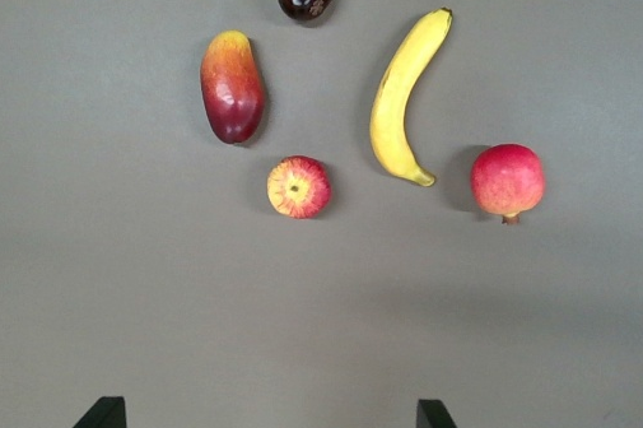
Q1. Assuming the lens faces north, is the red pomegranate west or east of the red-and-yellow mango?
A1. east

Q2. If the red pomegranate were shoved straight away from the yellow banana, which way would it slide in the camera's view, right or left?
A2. right

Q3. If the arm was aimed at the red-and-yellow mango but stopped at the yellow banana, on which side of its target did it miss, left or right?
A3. right

